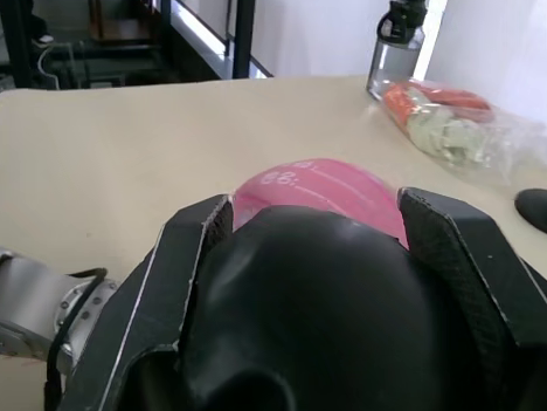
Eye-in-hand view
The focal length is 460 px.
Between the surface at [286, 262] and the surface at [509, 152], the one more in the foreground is the surface at [286, 262].
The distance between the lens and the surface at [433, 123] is 696 mm.
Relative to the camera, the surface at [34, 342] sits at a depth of 296 mm.
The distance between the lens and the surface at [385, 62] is 825 mm.
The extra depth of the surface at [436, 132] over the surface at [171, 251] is 614 mm.
